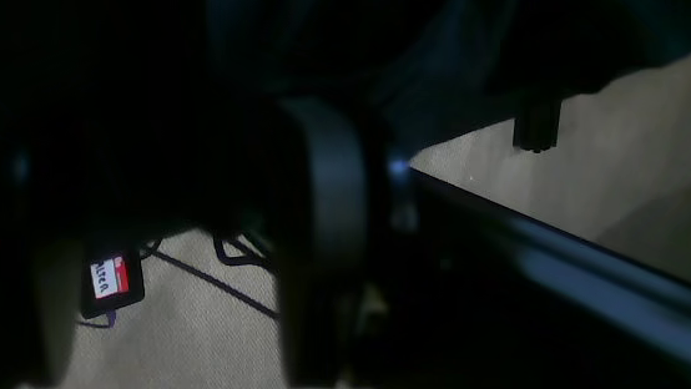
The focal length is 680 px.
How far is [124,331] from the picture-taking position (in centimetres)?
110.6

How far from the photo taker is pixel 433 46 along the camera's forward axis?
176 millimetres

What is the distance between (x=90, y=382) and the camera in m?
1.11

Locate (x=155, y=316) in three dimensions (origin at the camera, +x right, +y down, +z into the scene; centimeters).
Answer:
(-32.7, 21.1, 113.5)

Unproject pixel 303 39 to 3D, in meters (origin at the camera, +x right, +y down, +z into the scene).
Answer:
(-0.010, -0.037, 0.161)

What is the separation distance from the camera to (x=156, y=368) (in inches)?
46.54

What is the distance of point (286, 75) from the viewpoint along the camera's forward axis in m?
0.16

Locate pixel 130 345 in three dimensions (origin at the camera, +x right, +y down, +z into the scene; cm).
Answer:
(-36.9, 26.3, 112.6)

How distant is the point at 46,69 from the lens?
13.7 centimetres

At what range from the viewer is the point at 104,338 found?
3.573 feet

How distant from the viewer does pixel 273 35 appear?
0.16 metres

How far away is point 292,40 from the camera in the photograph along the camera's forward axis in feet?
0.52
